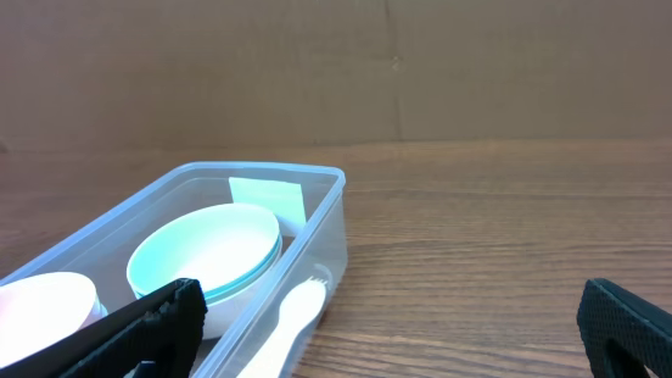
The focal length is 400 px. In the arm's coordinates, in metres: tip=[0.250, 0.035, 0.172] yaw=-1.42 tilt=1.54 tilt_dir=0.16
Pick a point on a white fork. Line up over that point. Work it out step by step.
White fork: at (301, 305)
Spot straight below the gripper: below the picture
Gap right in the picture ≈ -0.090 m
Gap up in the picture ≈ 0.168 m
Picture right, in the arm's axes = (cos(yaw), sin(yaw)) = (cos(-1.42), sin(-1.42)) = (0.150, -0.989)
Picture up, in the arm's axes = (-sin(yaw), cos(yaw)) = (0.989, 0.150)
Move = gap right × picture right + gap up × picture up = -0.090 × (0.150, -0.989) + 0.168 × (0.989, 0.150) = (0.153, 0.114) m
Goal = tip + move = (0.250, 0.035) + (0.153, 0.114) = (0.403, 0.149) m
Length of the move = √(0.153² + 0.114²) = 0.191 m
Lined up before moving (within 0.02 m)? 0.191 ≥ 0.02, so no
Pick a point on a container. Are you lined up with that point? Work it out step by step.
Container: at (93, 254)
Spot straight below the gripper: below the picture
Gap right in the picture ≈ -0.243 m
Gap up in the picture ≈ 0.169 m
Picture right, in the arm's axes = (cos(yaw), sin(yaw)) = (cos(-1.42), sin(-1.42)) = (0.150, -0.989)
Picture up, in the arm's axes = (-sin(yaw), cos(yaw)) = (0.989, 0.150)
Move = gap right × picture right + gap up × picture up = -0.243 × (0.150, -0.989) + 0.169 × (0.989, 0.150) = (0.131, 0.266) m
Goal = tip + move = (0.250, 0.035) + (0.131, 0.266) = (0.381, 0.301) m
Length of the move = √(0.131² + 0.266²) = 0.297 m
Lined up (within 0.02 m)? 0.297 ≥ 0.02, so no
